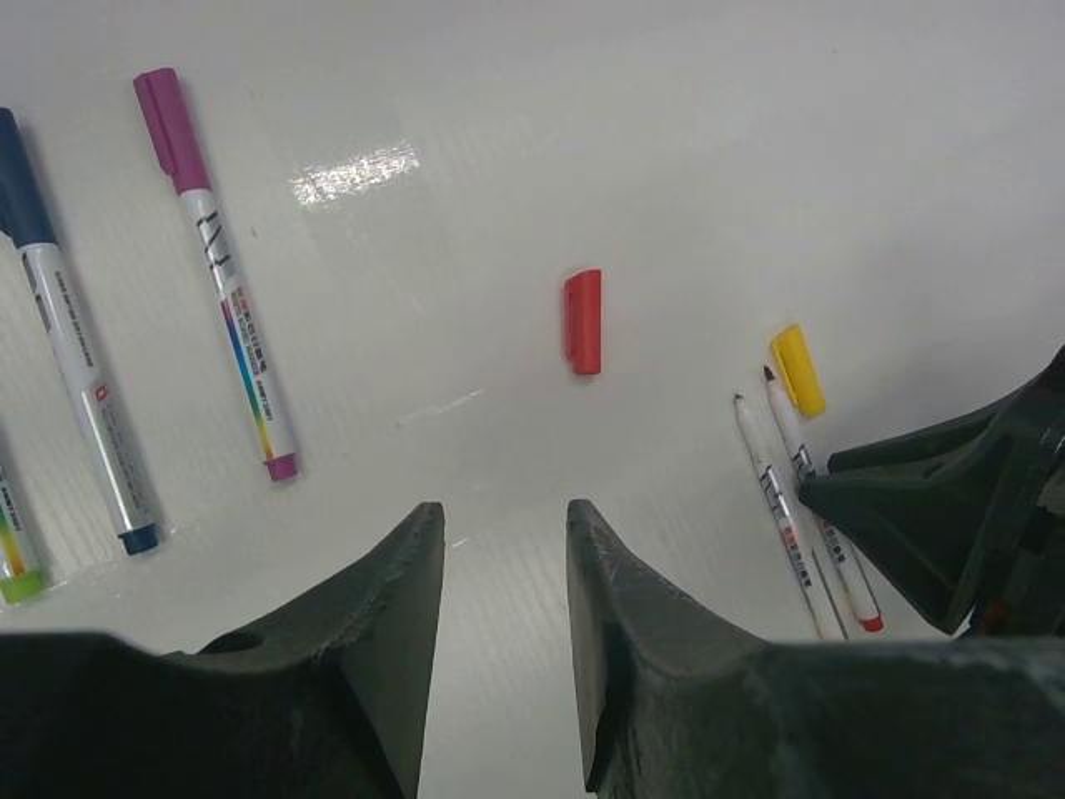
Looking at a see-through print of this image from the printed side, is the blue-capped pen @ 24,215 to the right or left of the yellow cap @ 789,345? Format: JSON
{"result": "left"}
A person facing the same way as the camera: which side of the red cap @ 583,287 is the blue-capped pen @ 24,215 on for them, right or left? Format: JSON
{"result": "left"}
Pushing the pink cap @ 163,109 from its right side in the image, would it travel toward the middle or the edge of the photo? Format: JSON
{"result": "the edge"}
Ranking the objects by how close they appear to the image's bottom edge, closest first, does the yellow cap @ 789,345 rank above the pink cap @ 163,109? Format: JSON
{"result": "yes"}
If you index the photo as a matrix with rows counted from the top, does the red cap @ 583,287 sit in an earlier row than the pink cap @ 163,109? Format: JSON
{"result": "no"}
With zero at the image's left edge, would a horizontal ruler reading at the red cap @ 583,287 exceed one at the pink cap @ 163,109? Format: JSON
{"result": "yes"}
